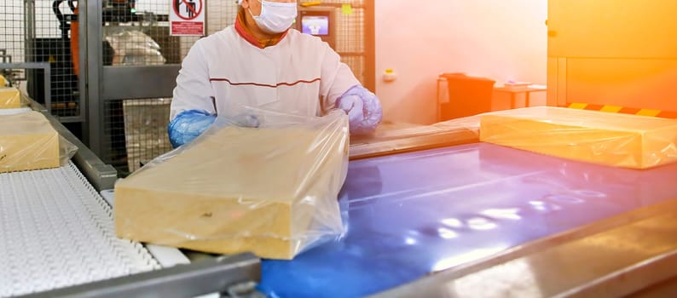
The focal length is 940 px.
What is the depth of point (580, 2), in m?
3.040
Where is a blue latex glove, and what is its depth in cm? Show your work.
Pixel: (200, 124)
Opposite edges: (167, 130), (256, 117)
Size in pixels = sqrt((256 - 167)^2 + (130 - 117)^2) = 90 px
Actual size ≈ 24.1 cm
Distance = focal length * actual size / size in pixels = 940 * 24.1 / 90 = 251.7 cm
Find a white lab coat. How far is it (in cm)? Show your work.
Pixel: (261, 75)
Opposite edges: (177, 78), (353, 75)
Size in pixels = sqrt((353 - 177)^2 + (78 - 75)^2) = 176 px
Actual size ≈ 55.9 cm
Distance = focal length * actual size / size in pixels = 940 * 55.9 / 176 = 298.6 cm
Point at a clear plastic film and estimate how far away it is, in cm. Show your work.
Pixel: (242, 187)
Opposite edges: (116, 214), (346, 165)
Size in pixels = sqrt((346 - 116)^2 + (214 - 165)^2) = 235 px
Actual size ≈ 43.9 cm
Distance = focal length * actual size / size in pixels = 940 * 43.9 / 235 = 175.6 cm
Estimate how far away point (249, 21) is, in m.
2.995
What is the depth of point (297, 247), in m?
1.716
